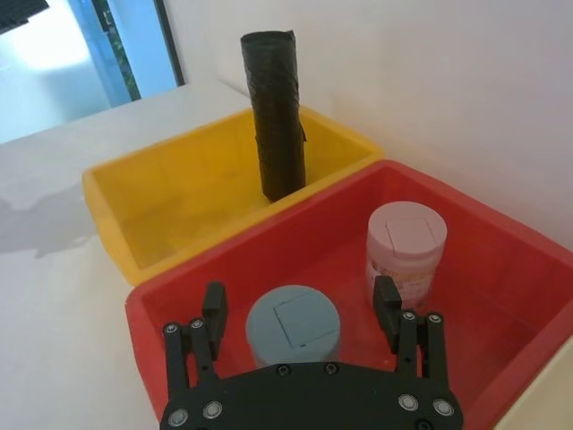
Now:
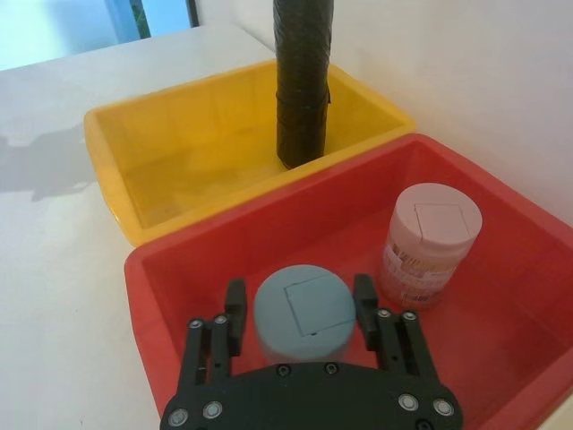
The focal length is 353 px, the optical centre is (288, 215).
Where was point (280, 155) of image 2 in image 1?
[265, 191]
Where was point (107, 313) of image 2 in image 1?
[112, 355]
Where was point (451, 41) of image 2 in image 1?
[405, 76]
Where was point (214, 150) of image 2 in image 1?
[204, 194]
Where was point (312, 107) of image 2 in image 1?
[289, 145]
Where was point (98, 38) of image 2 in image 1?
[91, 104]
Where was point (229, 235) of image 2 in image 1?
[221, 267]
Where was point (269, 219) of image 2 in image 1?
[257, 249]
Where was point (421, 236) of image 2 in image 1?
[393, 249]
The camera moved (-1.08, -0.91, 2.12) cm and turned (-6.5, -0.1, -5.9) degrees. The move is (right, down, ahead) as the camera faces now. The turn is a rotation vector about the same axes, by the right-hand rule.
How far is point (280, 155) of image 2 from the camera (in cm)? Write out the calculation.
Same point in image 1: (265, 191)
Lens distortion: small
Without the rotation = (265, 191) rotated by (6.5, 0.1, 5.9) degrees = (270, 148)
Shift in x = 270 - 280 = -10 px
Pixels from centre = 270 - 288 = -18 px
Depth = (focal length * move right - pixels from centre * move ahead) / shift = (353 * (-1.08) - (-18) * 2.12) / (-10) = (-381.24 - (-38.16)) / (-10) = -343.08 / (-10) = 34.3 cm
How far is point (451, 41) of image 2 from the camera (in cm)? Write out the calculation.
Same point in image 1: (405, 76)
Lens distortion: small
Without the rotation = (405, 76) rotated by (6.5, 0.1, 5.9) degrees = (428, 41)
Shift in x = 428 - 451 = -23 px
Pixels from centre = 428 - 288 = 140 px
Depth = (focal length * move right - pixels from centre * move ahead) / shift = (353 * (-1.08) - 140 * 2.12) / (-23) = (-381.24 - 296.8) / (-23) = -678.04 / (-23) = 29.5 cm
